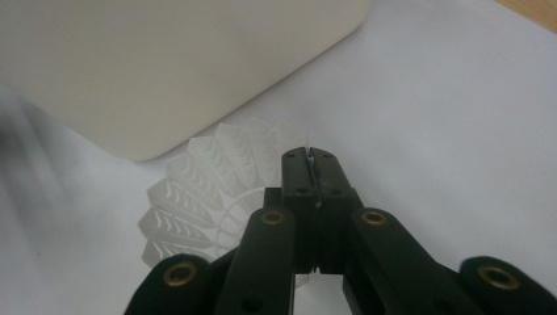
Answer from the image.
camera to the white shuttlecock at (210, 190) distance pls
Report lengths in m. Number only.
0.163
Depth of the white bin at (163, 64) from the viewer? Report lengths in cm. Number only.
14.1
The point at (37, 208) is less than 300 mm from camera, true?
yep
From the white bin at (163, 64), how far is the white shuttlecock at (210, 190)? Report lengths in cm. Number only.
7.1
